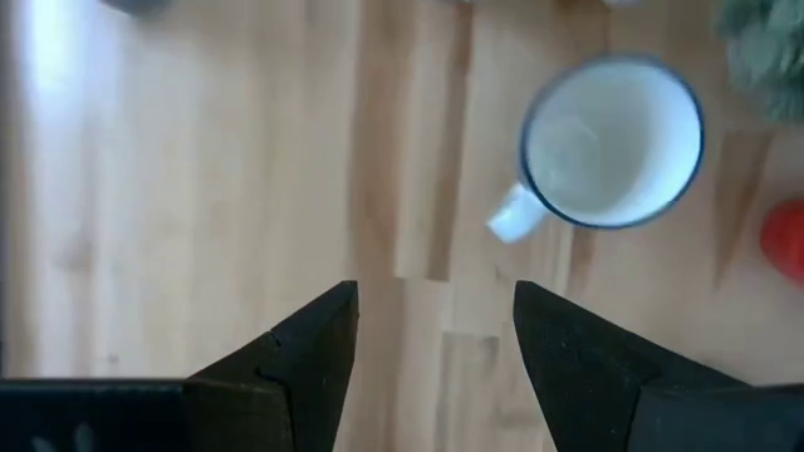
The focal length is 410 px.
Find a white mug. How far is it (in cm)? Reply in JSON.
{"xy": [604, 183], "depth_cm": 21.7}
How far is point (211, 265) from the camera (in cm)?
34.6
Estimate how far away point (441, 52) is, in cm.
30.6
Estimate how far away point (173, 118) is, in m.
0.338
